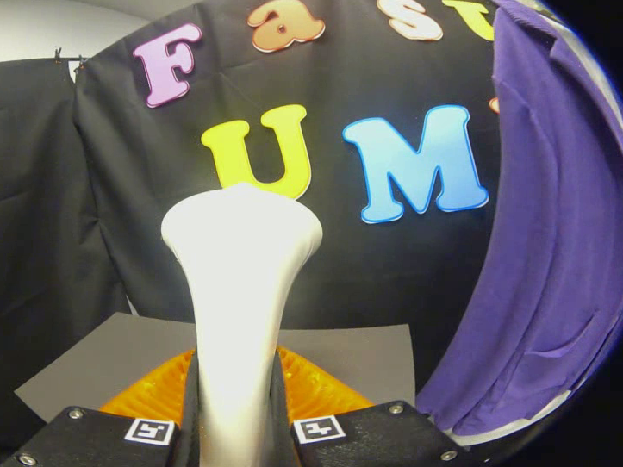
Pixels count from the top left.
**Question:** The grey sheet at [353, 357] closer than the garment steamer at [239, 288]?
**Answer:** no

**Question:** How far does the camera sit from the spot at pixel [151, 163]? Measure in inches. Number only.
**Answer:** 30.3

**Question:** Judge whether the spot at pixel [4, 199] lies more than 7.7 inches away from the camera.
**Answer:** yes

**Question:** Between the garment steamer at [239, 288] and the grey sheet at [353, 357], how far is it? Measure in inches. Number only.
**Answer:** 10.2

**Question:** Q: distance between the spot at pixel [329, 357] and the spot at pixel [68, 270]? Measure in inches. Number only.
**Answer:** 35.6

